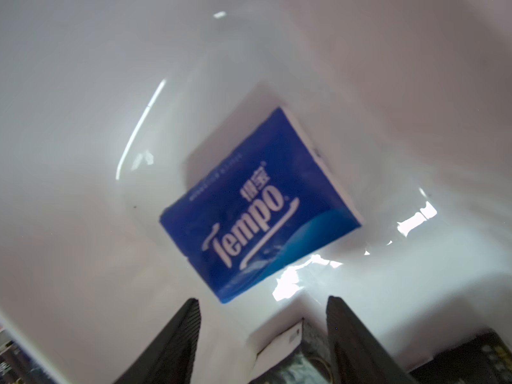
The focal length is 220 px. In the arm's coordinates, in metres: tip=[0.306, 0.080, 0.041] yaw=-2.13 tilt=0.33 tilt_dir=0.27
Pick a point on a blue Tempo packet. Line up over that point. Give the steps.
Blue Tempo packet: at (260, 206)
Going straight down, the gripper lands at: (277, 269)
Gap right in the picture ≈ -0.002 m
Gap up in the picture ≈ 0.045 m
Picture right, in the arm's axes = (cos(yaw), sin(yaw)) = (cos(-2.13), sin(-2.13)) = (-0.531, -0.848)
Picture up, in the arm's axes = (-sin(yaw), cos(yaw)) = (0.848, -0.531)
Move = gap right * picture right + gap up * picture up = -0.002 * (-0.531, -0.848) + 0.045 * (0.848, -0.531) = (0.039, -0.022) m
New position = tip + move = (0.306, 0.080) + (0.039, -0.022) = (0.345, 0.058) m
Distance to move = sqrt(0.039^2 + (-0.022)^2) = 0.045 m
Already lined up (within 0.02 m)? 0.045 >= 0.02, so no
